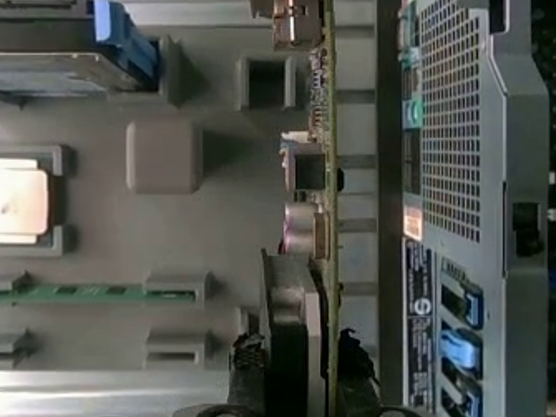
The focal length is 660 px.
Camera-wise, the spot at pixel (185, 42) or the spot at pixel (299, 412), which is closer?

The spot at pixel (299, 412).

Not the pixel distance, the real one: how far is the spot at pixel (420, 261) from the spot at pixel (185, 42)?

0.194 m.

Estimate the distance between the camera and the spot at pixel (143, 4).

0.391 m.

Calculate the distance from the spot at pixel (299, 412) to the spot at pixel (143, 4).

0.316 m.

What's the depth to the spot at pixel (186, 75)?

0.392 m.

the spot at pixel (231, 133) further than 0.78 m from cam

Nope.

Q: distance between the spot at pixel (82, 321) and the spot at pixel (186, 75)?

0.163 m.

